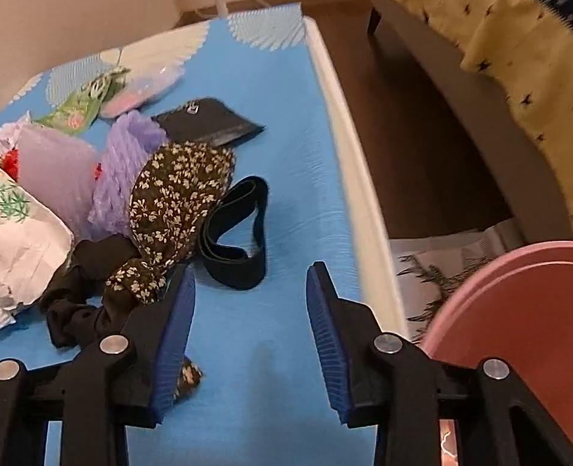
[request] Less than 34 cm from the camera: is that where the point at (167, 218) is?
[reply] yes
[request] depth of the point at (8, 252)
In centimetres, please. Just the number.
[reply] 17.8
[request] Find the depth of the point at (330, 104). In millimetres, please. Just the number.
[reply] 286
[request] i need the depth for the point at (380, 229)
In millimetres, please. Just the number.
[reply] 215
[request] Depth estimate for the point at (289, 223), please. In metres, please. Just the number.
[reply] 0.222
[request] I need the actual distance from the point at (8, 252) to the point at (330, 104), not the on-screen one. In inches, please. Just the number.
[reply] 10.2
